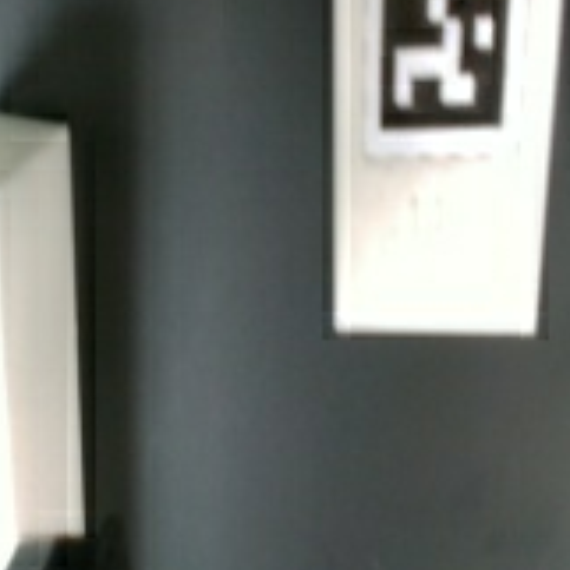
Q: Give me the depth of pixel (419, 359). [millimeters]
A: 137 millimeters.
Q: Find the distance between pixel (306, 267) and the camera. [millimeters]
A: 136 millimeters.
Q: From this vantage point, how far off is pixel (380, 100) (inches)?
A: 3.6 inches.
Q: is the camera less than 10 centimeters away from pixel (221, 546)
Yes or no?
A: No.
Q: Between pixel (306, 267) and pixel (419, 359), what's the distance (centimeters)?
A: 3.1 centimeters.
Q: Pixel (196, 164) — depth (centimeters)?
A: 13.4 centimeters.
